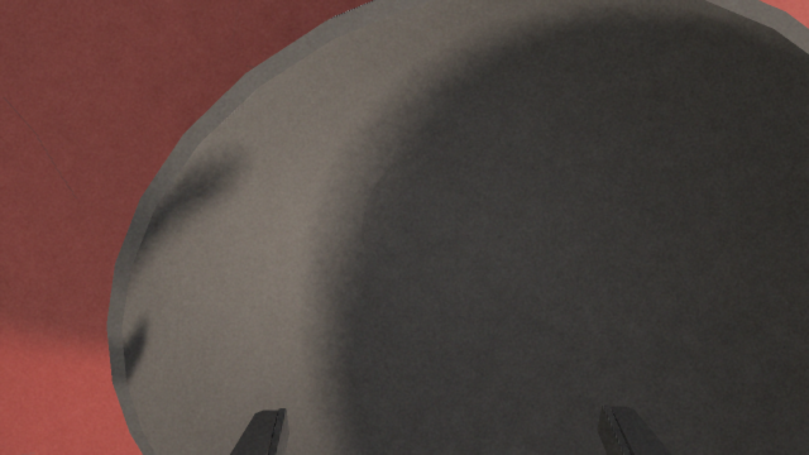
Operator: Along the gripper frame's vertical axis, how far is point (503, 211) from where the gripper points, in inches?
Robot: up 0.4 inches
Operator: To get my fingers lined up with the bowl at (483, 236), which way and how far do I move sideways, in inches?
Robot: right 0.8 inches
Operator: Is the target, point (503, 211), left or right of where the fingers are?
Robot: right
